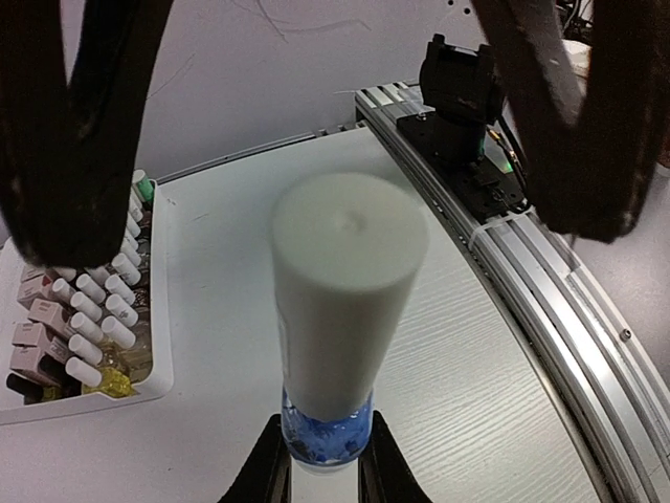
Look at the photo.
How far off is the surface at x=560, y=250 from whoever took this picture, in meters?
About 0.312m

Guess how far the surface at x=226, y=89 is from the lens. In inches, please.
About 17.1in

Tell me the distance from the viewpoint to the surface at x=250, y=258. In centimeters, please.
About 35.9cm

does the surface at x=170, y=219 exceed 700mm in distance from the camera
No

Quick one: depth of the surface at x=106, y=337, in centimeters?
About 26.8cm

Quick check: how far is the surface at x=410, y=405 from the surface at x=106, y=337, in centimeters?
About 26.4cm

